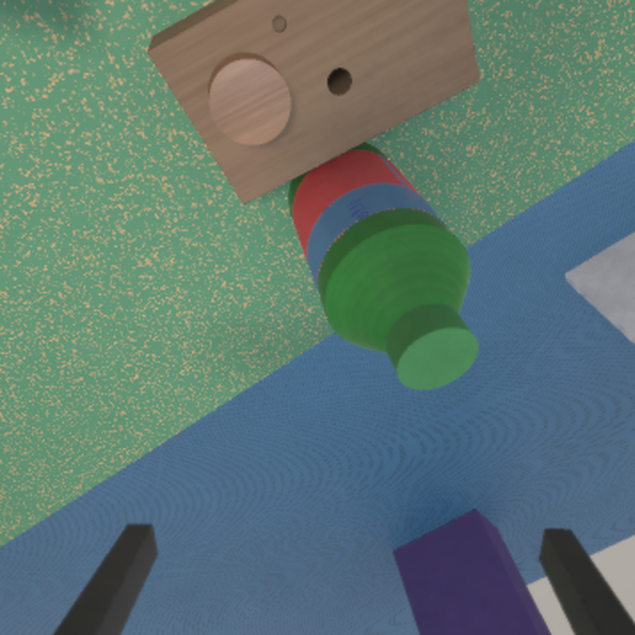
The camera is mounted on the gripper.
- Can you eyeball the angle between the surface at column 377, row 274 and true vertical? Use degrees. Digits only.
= 36
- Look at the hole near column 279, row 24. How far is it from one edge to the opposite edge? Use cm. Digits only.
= 0.5
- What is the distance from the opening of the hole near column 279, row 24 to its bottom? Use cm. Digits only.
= 0.4
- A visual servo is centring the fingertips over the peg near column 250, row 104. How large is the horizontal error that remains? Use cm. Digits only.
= 6.1
